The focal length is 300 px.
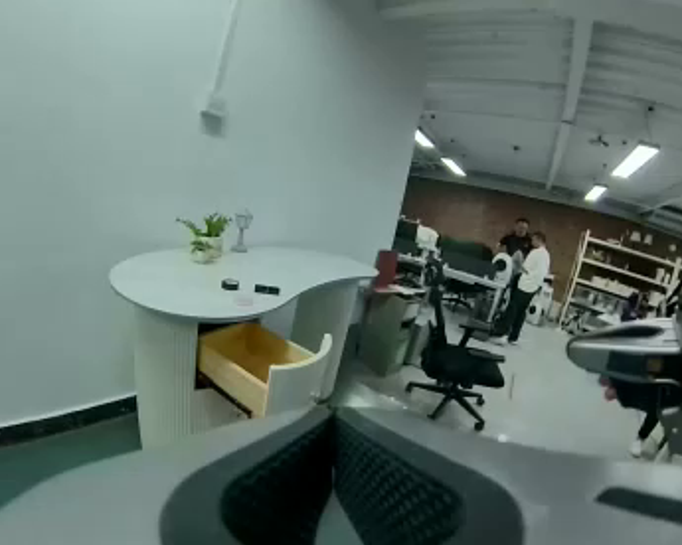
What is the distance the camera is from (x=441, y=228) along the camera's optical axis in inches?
215.20

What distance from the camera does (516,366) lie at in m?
3.101

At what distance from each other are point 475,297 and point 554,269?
7.067 ft

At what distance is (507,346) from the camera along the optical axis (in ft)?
12.009

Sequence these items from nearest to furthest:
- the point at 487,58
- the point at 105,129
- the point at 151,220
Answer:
the point at 105,129 < the point at 151,220 < the point at 487,58

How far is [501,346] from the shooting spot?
3.611 metres

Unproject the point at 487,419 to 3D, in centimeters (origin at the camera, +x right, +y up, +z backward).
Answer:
(114.5, -115.7, -209.1)

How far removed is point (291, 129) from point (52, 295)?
50.69 inches

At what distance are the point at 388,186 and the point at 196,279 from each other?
1.917m

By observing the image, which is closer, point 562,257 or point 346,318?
point 346,318

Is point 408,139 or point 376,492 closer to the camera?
point 376,492

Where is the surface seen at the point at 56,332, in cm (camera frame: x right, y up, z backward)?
(-102.4, -23.0, -81.5)

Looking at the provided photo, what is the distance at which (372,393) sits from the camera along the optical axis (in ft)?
7.167

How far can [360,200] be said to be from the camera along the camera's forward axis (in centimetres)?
214.4

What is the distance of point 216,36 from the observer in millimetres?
950

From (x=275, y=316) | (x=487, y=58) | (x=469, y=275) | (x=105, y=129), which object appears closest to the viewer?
(x=105, y=129)

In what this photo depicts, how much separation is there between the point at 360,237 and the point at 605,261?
5.343 metres

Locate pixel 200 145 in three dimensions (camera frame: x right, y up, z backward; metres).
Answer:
(-0.568, 0.517, -1.078)

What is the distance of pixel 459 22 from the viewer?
5.976 feet

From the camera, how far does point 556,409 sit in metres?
2.311

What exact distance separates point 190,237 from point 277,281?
0.488 meters

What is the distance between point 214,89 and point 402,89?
1684 millimetres

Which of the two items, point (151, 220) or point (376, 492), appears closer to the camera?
point (376, 492)
